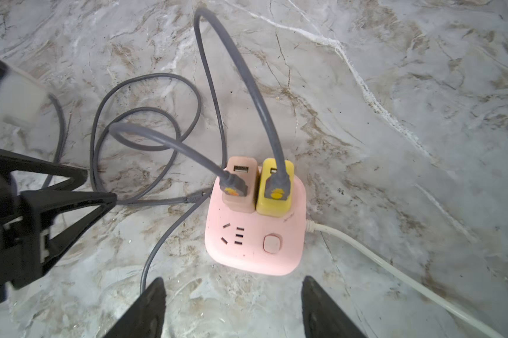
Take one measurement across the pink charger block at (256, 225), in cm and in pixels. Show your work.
True span ≈ 9.8 cm
Edges: (206, 225), (305, 225)
Span in pixels = 305 - 206 = 99 px
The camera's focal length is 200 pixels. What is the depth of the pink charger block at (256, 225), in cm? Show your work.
Depth = focal length × true span / span in pixels = 200 × 9.8 / 99 = 19.8 cm
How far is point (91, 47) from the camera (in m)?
0.35
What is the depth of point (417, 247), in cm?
19.7
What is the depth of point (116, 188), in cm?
26.1
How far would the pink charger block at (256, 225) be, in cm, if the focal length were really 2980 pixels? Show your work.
Depth = focal length × true span / span in pixels = 2980 × 9.8 / 99 = 295.0 cm
